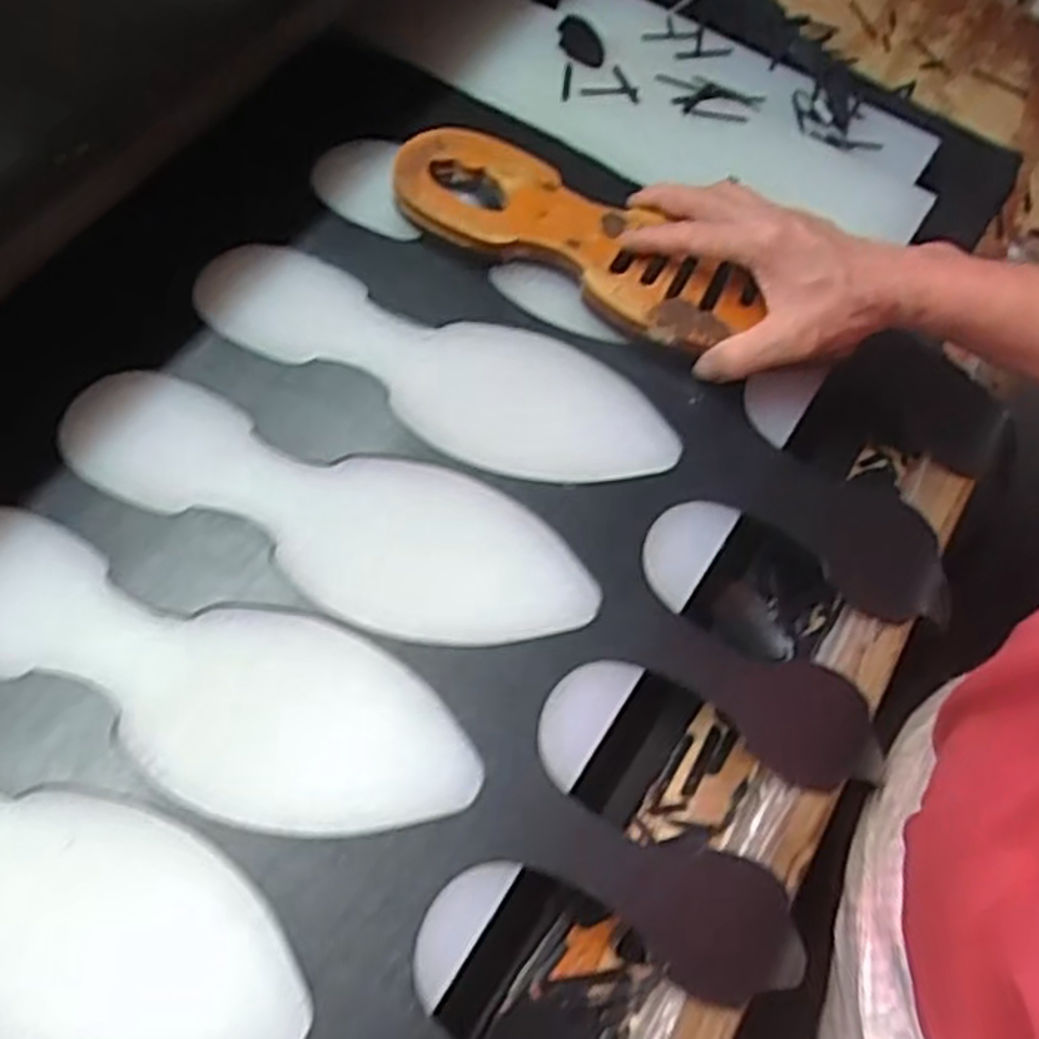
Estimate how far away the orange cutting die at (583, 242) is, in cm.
55.3
